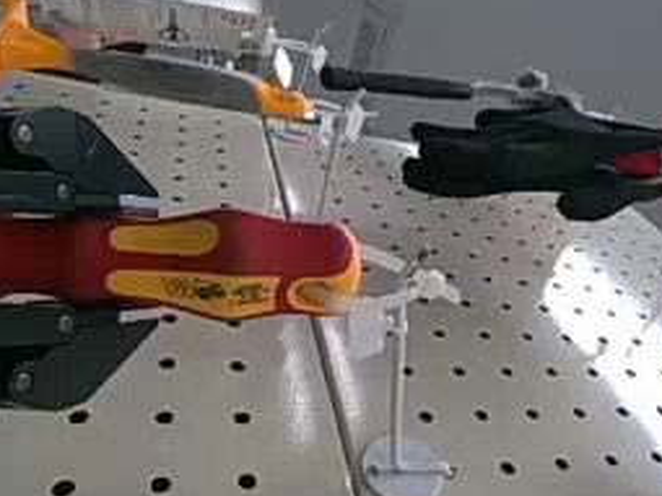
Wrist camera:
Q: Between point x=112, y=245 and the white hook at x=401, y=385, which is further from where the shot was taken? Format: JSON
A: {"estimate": "white hook at x=401, y=385"}
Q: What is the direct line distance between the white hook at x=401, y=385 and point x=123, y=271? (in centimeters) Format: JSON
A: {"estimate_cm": 10.4}
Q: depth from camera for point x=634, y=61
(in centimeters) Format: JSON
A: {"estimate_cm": 105.8}
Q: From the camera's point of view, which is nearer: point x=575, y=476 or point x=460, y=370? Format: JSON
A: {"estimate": "point x=575, y=476"}
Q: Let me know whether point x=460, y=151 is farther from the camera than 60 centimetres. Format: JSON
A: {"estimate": false}
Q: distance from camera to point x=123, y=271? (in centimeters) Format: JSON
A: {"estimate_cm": 14.6}
